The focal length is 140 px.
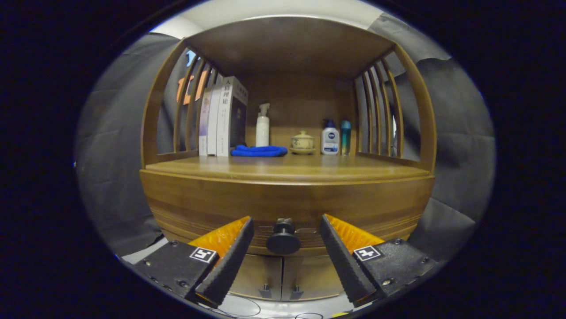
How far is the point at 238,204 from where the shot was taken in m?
0.163

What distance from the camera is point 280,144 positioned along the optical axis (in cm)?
51.4

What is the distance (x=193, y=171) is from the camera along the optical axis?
0.561 ft

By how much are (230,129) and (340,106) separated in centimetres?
40.6

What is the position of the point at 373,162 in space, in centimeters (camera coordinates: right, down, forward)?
(19.7, 0.3, 28.2)

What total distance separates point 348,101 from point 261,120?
0.347 m

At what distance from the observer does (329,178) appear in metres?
0.164

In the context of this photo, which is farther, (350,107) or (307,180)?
(350,107)

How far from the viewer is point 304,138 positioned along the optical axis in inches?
16.85

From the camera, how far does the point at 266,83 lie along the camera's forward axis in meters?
0.473

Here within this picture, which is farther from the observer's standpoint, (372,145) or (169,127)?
(169,127)

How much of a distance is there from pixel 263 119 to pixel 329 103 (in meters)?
0.259

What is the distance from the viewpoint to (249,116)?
19.58 inches

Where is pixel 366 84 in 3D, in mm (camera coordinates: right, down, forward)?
(276, -305, 363)

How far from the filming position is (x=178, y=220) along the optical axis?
0.171 meters

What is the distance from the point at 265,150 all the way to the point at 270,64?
36.1cm

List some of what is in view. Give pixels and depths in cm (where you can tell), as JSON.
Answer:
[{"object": "countertop stand upright books", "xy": [223, 117], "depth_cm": 34.3}, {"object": "folded blue cloth", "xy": [258, 151], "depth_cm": 37.3}, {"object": "dark round knob", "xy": [283, 241]}, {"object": "saucer", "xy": [303, 152], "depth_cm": 43.9}, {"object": "lotion bottle", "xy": [330, 138], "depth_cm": 46.8}, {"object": "white spray bottle", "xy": [262, 126], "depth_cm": 45.8}]

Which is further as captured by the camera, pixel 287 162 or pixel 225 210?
pixel 287 162
